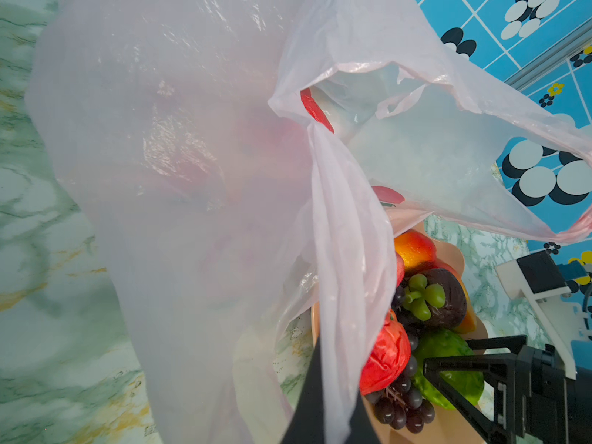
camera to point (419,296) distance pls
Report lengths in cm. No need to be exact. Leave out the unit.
23
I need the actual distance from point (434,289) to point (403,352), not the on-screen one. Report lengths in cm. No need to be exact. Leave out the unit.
8
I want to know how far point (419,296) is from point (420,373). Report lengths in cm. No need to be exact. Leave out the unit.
8
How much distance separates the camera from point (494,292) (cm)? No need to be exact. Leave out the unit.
43
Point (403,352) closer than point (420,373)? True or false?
true
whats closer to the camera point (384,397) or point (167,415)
point (167,415)
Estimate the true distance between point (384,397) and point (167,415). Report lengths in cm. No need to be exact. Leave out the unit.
18
